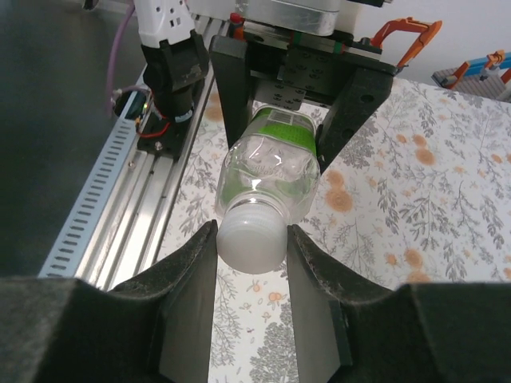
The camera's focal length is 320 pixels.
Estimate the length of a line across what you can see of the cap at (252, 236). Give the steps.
Physical size ~ 3.5 cm
Opposite edges: (252, 202), (252, 274)
Size in the image = 274 - 202 = 72 px
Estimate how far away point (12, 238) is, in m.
0.404
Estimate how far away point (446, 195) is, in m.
0.557
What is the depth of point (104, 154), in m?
0.492
